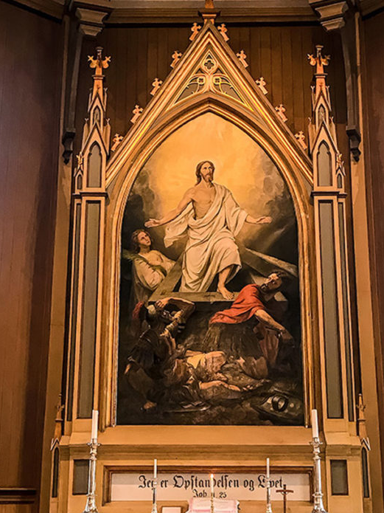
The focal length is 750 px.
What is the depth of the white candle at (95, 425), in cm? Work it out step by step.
Opposite edges: (96, 409), (94, 440)
Actual size ≈ 26.9 cm
Apparent size = √((96 − 94)² + (440 − 409)²) = 31 px
Depth = focal length × actual size / apparent size = 750 × 26.9 / 31 = 650.8 cm
